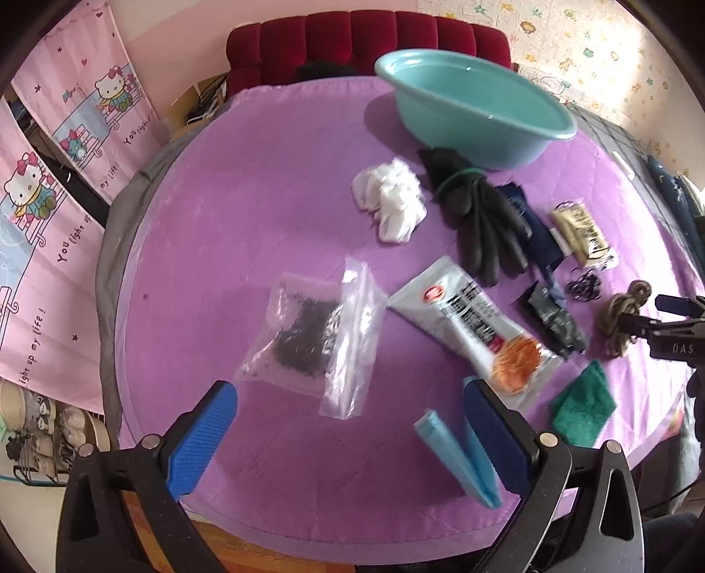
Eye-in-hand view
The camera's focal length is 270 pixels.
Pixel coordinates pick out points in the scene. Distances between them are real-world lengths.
For the log: distance between the spot at pixel column 193, row 474 and the spot at pixel column 443, row 268? No need to be exact. About 22 centimetres
Where along the depth axis is the spot at pixel column 443, row 268, counting from the camera? No need to be exact. About 22 centimetres
From the camera, how far is the spot at pixel column 357, row 437? No need to be exact. About 18 centimetres
